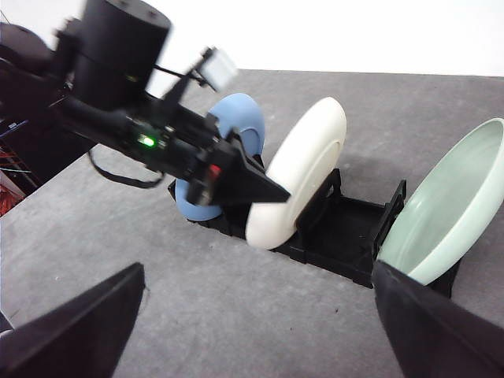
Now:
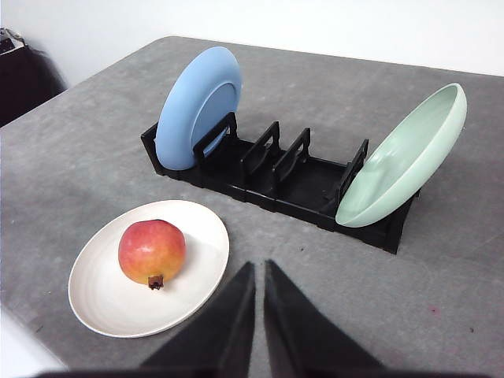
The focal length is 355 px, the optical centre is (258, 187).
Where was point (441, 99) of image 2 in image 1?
[485, 134]
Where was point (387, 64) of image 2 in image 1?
[430, 77]
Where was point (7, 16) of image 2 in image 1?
hidden
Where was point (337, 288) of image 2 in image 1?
[376, 362]
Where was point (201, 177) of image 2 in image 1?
[229, 226]
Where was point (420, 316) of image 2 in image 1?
out of view
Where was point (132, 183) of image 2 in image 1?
[165, 233]
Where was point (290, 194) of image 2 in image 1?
[322, 244]
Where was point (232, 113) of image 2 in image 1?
[258, 156]
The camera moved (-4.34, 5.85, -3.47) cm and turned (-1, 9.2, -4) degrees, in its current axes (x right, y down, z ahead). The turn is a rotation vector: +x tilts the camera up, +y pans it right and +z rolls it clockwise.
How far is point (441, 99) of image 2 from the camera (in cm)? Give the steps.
Match in image 1: (485, 134)
Lens distortion: small
Without the rotation = (485, 134) rotated by (1, -9.2, 4) degrees = (415, 145)
Disparity in y = 145 - 99 = 46 px
Pixels from centre = 145 - 187 = -42 px
Depth = (focal length · move down - pixels from centre · move ahead) / disparity = (355 · 5.85 - (-42) · (-3.47)) / 46 = (2076.75 - 145.74) / 46 = 1931.01 / 46 = 42.0 cm
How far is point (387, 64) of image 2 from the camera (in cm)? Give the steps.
Match in image 1: (430, 77)
Lens distortion: small
Without the rotation = (430, 77) rotated by (1, -9.2, 4) degrees = (372, 87)
Disparity in y = 87 - 64 = 23 px
Pixels from centre = 87 - 187 = -100 px
Depth = (focal length · move down - pixels from centre · move ahead) / disparity = (355 · 5.85 - (-100) · (-3.47)) / 23 = (2076.75 - 347) / 23 = 1729.75 / 23 = 75.2 cm
